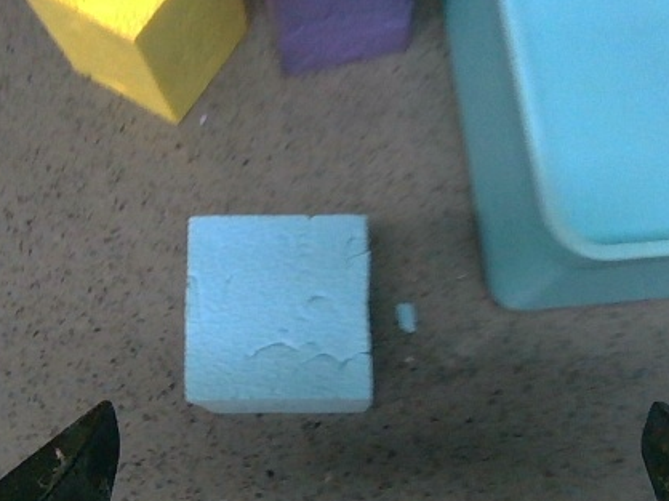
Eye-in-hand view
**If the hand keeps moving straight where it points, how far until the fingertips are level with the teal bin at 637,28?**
233mm more.

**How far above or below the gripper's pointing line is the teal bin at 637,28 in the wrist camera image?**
The teal bin at 637,28 is 23mm up.

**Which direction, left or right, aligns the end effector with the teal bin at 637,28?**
Going by the photo, right.

